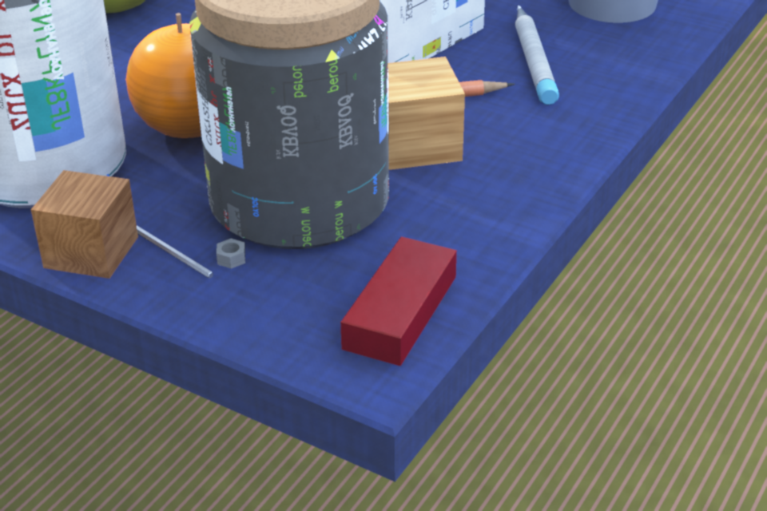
**Question:** Next, the distance between the block located at (399, 301) and the nut located at (231, 253).
A: 5.9in
B: 9.8in
C: 3.6in
D: 2.2in
**Answer:** C: 3.6in

**Question:** Next, the distance between the marker located at (536, 58) and the point at (233, 211).
A: 5.8in
B: 13.5in
C: 8.9in
D: 20.5in
**Answer:** C: 8.9in

**Question:** Next, the distance between the point at (33, 497) and the point at (94, 156).
A: 68.7in
B: 127.4in
C: 20.0in
D: 37.1in
**Answer:** D: 37.1in

**Question:** Next, the distance between the point at (694, 348) and the point at (335, 237).
A: 45.6in
B: 96.3in
C: 428.1in
D: 203.0in
**Answer:** A: 45.6in

**Question:** Next, the distance between the point at (432, 156) and the point at (689, 358).
A: 74.2in
B: 42.4in
**Answer:** B: 42.4in

**Question:** How far away from the viewer does the point at (233, 211) sit?
A: 23.4in
B: 45.5in
**Answer:** A: 23.4in

